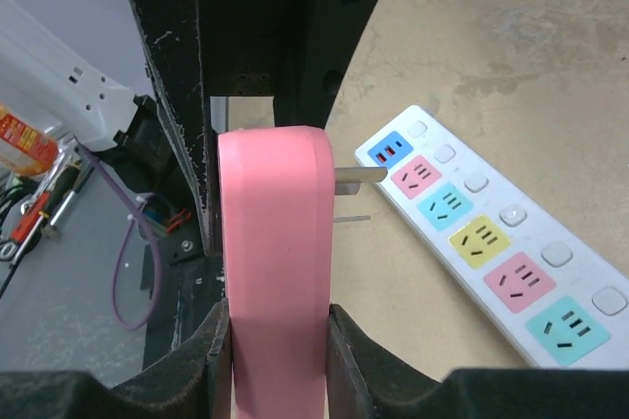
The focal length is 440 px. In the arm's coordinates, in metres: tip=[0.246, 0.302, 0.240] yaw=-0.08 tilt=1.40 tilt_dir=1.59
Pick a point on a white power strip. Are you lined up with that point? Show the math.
White power strip: pixel (576, 317)
Spot straight below the gripper: (438, 407)
Gap right in the image ~ 0.100 m
Gap up in the image ~ 0.039 m
Image right, in the arm's axes = (cos(yaw), sin(yaw)) = (cos(-0.08), sin(-0.08)) = (0.997, -0.080)
Image up, in the arm's axes = (-sin(yaw), cos(yaw)) = (0.080, 0.997)
Move = gap right * image right + gap up * image up = 0.100 * (0.997, -0.080) + 0.039 * (0.080, 0.997) = (0.103, 0.031) m
Target = tip + move = (0.246, 0.302) + (0.103, 0.031) = (0.349, 0.333) m
Length of the move = sqrt(0.103**2 + 0.031**2) = 0.108 m
Lined up (within 0.02 m)? 0.108 >= 0.02, so no
